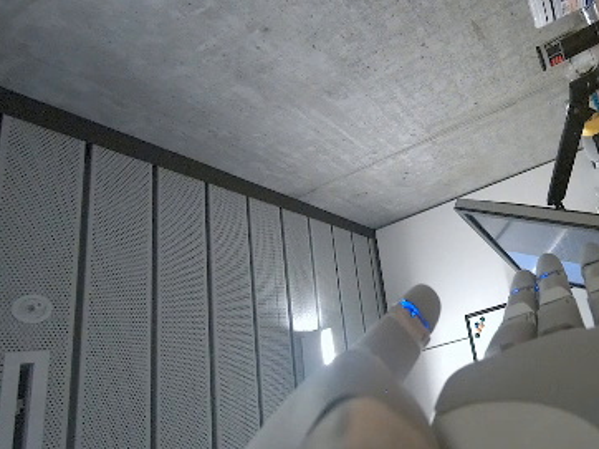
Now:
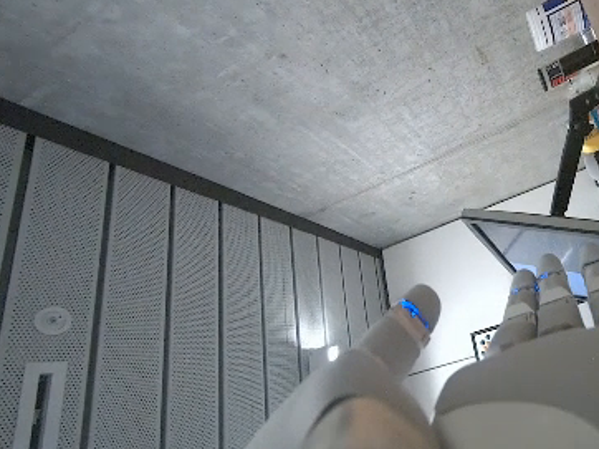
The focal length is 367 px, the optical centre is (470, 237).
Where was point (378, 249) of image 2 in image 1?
[371, 229]
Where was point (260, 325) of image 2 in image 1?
[251, 310]
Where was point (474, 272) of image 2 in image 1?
[469, 254]
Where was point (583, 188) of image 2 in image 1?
[580, 170]
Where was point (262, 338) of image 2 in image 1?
[253, 323]
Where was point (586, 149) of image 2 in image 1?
[585, 133]
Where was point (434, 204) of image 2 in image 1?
[429, 184]
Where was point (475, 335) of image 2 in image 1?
[469, 317]
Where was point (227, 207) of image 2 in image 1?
[213, 188]
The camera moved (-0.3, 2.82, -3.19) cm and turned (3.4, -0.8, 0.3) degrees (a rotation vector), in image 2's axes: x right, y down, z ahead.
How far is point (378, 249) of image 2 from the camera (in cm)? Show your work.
Match in image 1: (371, 229)
Lens distortion: small
With the camera's turn undone = (371, 229) rotated by (-3.4, 0.8, -0.3) degrees = (376, 251)
Parallax in x = 376 - 378 = -2 px, too small to triangulate
Depth by eye ≈ 277.6 cm
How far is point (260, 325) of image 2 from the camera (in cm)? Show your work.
Match in image 1: (251, 310)
Lens distortion: small, but non-square pixels can throw off triangulation
Depth by eye ≈ 165.0 cm
